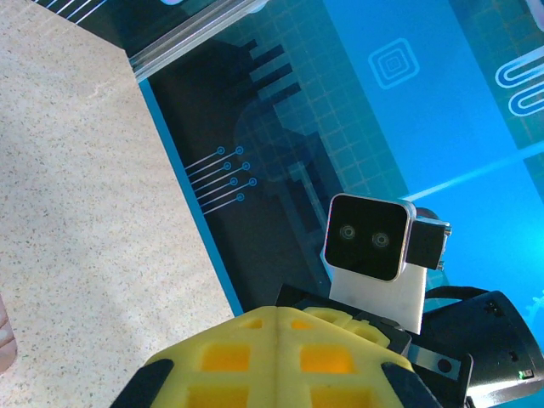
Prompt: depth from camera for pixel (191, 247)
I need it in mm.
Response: 633 millimeters.

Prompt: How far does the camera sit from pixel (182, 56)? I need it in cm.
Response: 74.5 centimeters.

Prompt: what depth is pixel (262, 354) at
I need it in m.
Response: 0.066 meters.

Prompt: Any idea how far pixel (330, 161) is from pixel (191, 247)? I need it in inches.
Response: 12.6 inches.

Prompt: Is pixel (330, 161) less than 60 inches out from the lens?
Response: Yes.

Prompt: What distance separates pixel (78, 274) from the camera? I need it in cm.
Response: 38.9 centimeters.

